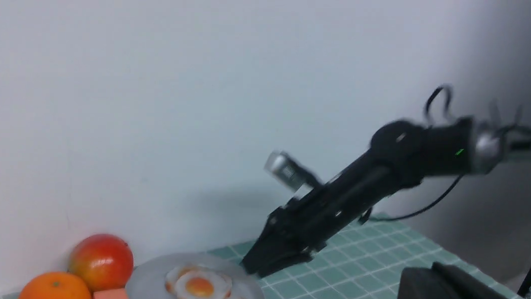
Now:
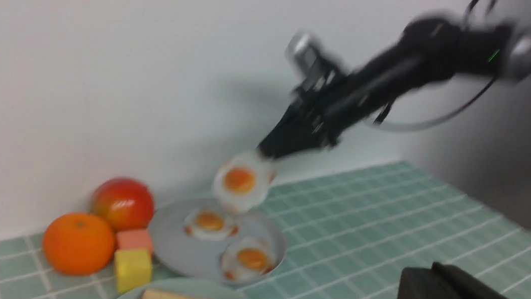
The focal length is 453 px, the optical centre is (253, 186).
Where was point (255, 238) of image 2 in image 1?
[235, 295]
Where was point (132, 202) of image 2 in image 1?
[111, 260]
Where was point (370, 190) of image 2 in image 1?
[351, 243]
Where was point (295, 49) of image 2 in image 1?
moved
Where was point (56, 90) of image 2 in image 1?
[37, 151]
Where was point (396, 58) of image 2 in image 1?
moved
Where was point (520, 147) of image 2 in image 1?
[496, 199]
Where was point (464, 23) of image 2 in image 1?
moved
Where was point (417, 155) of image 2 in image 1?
[396, 208]
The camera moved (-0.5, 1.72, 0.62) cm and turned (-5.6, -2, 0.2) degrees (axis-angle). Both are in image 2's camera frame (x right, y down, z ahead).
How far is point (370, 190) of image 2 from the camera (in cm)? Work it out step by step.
In image 1: (351, 243)
Lens distortion: small
With the camera's turn undone = (351, 243) rotated by (5.6, 2, -0.2) degrees = (367, 198)
Disparity in y = 198 - 190 = 8 px, too small to triangulate
Depth by eye ≈ 87.1 cm
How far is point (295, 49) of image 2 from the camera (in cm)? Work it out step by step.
In image 1: it moved, so can't triangulate
Depth by eye ≈ 51.3 cm
